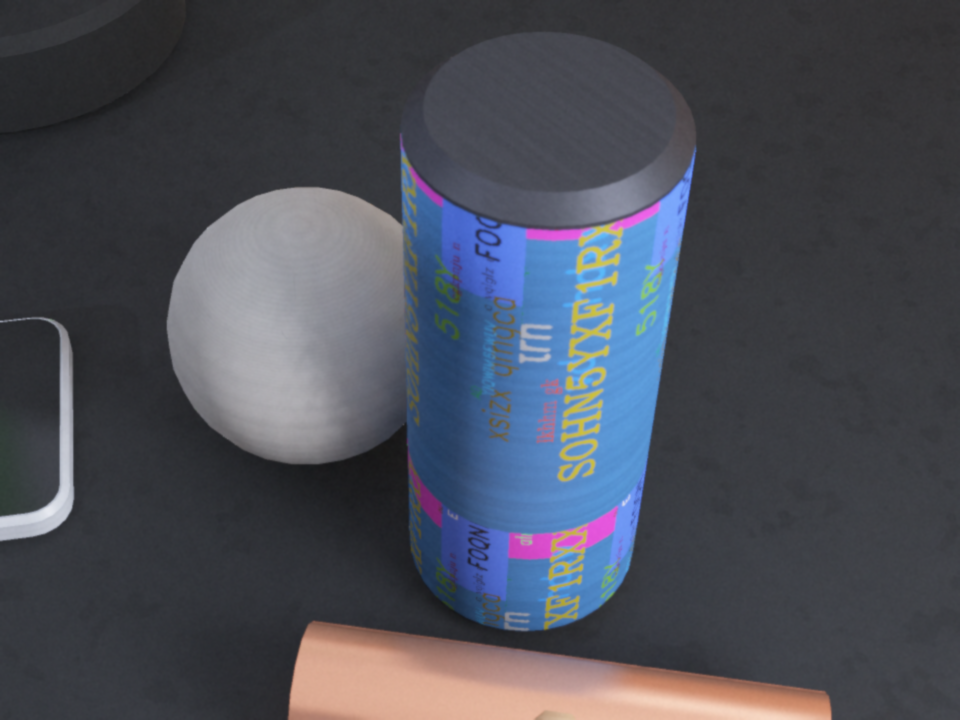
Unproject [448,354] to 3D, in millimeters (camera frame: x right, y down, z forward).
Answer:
(-6, -1, 298)

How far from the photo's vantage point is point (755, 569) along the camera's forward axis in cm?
37.5

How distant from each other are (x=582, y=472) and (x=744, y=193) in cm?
17.5

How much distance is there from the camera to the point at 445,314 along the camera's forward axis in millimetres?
290

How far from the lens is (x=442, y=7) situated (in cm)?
52.6

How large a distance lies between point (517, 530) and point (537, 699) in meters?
0.035

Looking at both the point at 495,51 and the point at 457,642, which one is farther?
the point at 457,642

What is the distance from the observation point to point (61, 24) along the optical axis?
458mm

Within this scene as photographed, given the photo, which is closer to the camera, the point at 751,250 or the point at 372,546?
the point at 372,546

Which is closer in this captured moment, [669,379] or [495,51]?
[495,51]

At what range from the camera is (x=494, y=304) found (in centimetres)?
28.0

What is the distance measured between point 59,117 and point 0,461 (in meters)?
0.135

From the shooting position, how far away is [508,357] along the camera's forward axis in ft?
0.950

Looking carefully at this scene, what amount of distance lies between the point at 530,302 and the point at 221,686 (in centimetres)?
12.9

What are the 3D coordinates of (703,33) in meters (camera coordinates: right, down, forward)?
(0.074, -0.108, 0.519)

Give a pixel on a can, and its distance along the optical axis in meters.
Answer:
(536, 317), 0.281 meters

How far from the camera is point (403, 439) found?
400mm

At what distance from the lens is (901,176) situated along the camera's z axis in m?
0.472
